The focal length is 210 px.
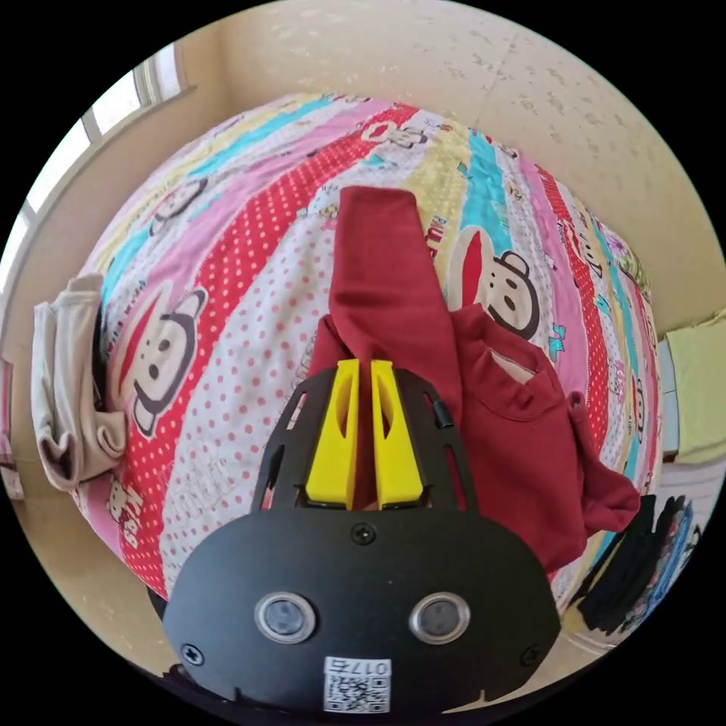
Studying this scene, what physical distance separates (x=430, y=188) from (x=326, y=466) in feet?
1.483

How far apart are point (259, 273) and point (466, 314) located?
10.00 inches

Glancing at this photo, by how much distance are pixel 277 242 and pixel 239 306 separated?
0.328ft

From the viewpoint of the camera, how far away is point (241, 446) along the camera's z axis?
189mm

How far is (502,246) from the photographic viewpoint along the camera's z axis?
0.285 m

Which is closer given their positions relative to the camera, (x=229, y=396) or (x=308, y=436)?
(x=308, y=436)

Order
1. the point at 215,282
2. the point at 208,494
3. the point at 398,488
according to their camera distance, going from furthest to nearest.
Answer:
the point at 215,282 → the point at 208,494 → the point at 398,488

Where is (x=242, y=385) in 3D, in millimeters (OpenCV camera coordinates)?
(-126, 15, 200)

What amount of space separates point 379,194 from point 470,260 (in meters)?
0.164

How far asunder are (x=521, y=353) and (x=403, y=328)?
16.7 cm

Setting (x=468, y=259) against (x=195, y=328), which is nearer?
(x=195, y=328)

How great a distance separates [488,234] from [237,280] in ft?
1.317

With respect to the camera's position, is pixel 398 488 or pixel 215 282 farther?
pixel 215 282

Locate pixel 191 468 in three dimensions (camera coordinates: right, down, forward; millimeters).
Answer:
(-195, 111, 178)

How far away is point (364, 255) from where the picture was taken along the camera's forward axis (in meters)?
0.229

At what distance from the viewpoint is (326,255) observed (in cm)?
23.4

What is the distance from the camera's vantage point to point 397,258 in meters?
0.235

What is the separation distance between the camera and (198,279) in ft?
0.729

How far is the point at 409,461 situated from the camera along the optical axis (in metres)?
0.068

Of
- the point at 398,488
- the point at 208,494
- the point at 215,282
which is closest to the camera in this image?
the point at 398,488

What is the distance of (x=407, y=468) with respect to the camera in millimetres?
66

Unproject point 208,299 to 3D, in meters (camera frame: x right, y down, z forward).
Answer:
(-0.196, -0.090, 0.217)

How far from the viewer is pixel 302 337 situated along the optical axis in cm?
21.4
